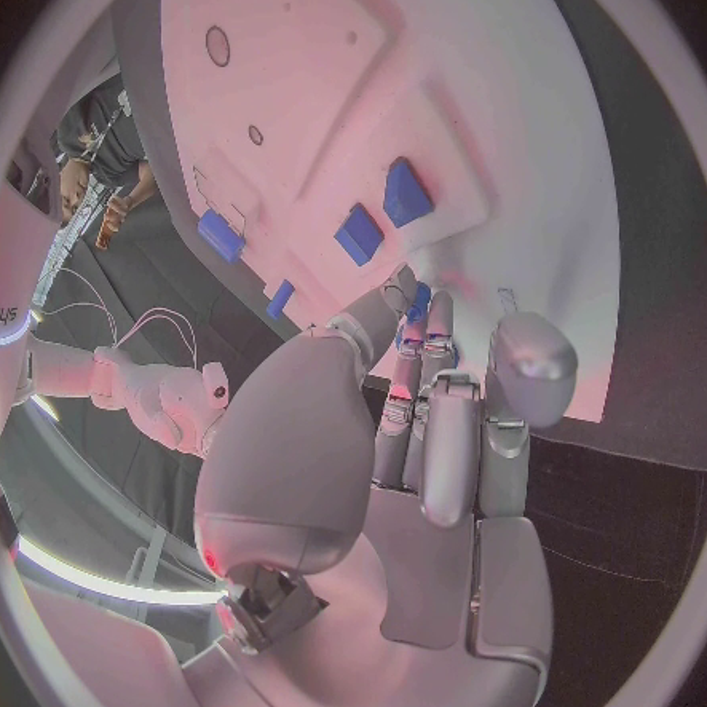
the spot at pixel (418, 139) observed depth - 7 centimeters
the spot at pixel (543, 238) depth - 7 centimeters
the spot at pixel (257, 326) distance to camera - 131 centimeters
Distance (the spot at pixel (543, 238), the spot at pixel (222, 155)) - 24 centimeters
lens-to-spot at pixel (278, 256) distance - 24 centimeters
